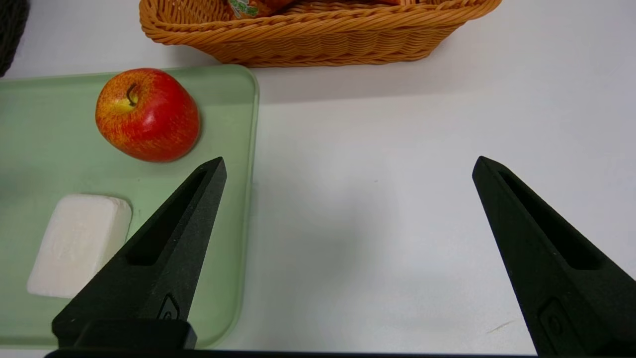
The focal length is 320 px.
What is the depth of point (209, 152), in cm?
31.2
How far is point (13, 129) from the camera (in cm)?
34.8
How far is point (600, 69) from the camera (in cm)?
30.2
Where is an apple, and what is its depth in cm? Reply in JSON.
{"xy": [146, 113], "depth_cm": 25.3}
